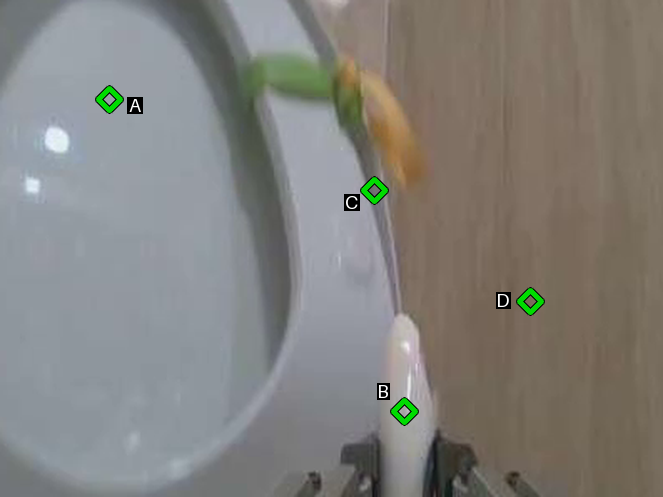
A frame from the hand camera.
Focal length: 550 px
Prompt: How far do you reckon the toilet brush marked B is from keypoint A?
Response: ~292 millimetres

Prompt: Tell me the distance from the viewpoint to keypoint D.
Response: Its depth is about 649 millimetres.

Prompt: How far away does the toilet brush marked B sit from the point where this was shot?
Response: Somewhere near 199 millimetres.

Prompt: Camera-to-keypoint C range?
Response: Roughly 441 millimetres from the viewpoint.

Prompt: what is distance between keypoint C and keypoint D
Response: Approximately 308 millimetres.

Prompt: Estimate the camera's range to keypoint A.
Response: It's 394 millimetres away.

